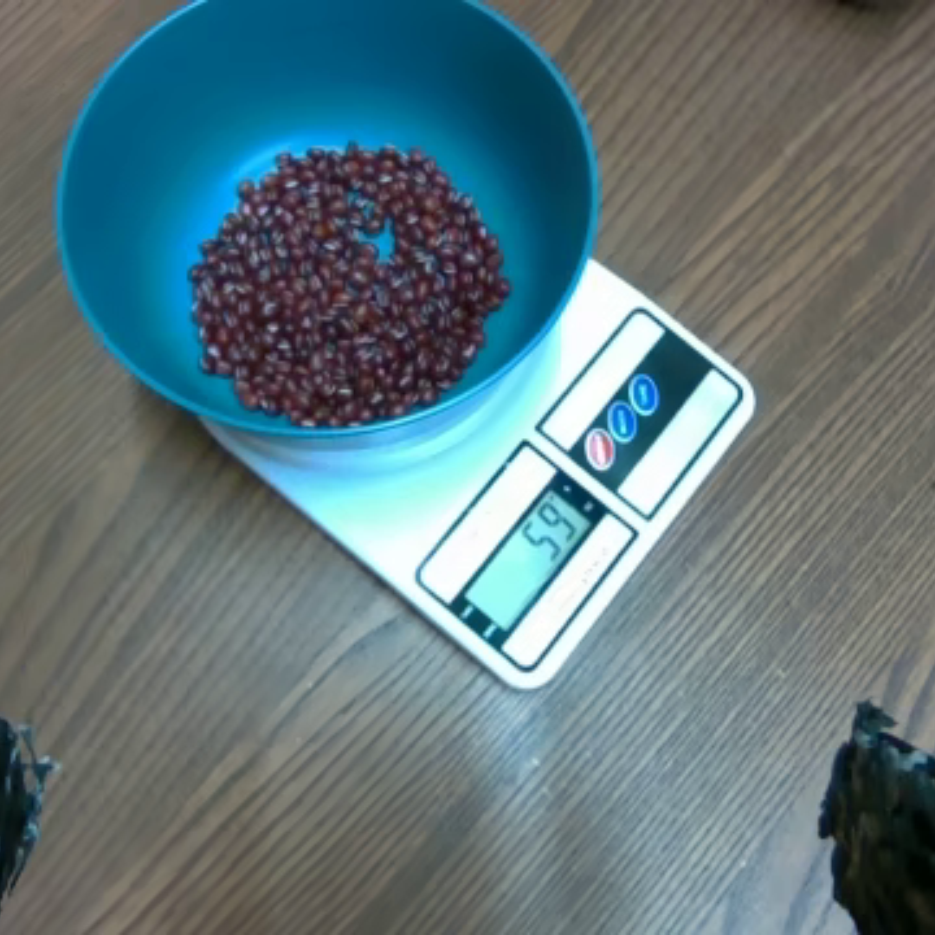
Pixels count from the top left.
[request] how far to strafe and how far to raise or lower to aim at the blue bowl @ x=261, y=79
A. left: 6.5 cm / up: 6.5 cm
B. right: 6.5 cm / up: 6.5 cm
C. left: 6.5 cm / down: 6.5 cm
D. right: 6.5 cm / down: 6.5 cm
[reply] A.
[request] How far away along the pointing direction is the blue bowl from the gripper fingertips?
A. 96.2 cm
B. 182.6 cm
C. 50.6 cm
D. 26.7 cm
[reply] D.
[request] Should the TCP slide left or right to align with the white scale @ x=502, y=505?
A. right
B. left
[reply] A.
[request] how far do the fingers have to go forward to get to the white scale
A. 14.3 cm
B. 20.4 cm
[reply] B.
